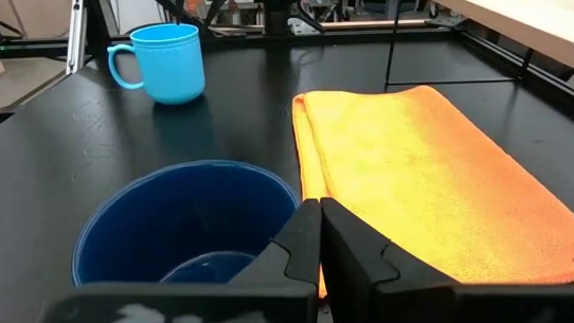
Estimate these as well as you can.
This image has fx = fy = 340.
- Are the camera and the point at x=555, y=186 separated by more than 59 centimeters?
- nope
